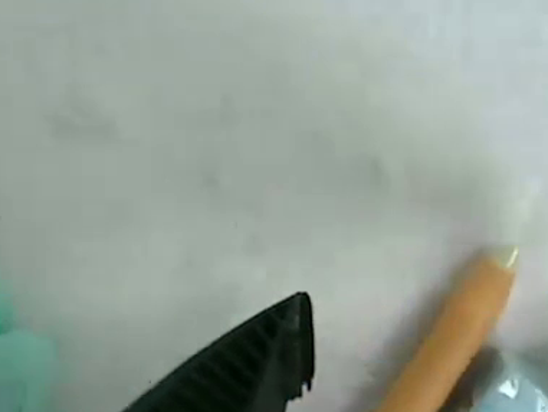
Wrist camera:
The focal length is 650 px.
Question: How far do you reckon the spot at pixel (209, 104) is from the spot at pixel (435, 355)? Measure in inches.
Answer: 3.4 inches or so.

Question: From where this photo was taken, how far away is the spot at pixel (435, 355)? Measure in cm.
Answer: About 15.6 centimeters from the camera.

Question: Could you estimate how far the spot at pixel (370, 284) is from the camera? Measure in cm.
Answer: The spot at pixel (370, 284) sits about 16.8 centimeters away.

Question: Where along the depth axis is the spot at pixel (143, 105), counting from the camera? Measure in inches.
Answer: I'd estimate 6.9 inches.

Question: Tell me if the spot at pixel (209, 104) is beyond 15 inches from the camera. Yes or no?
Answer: No

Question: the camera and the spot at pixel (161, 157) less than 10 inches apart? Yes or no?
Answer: Yes

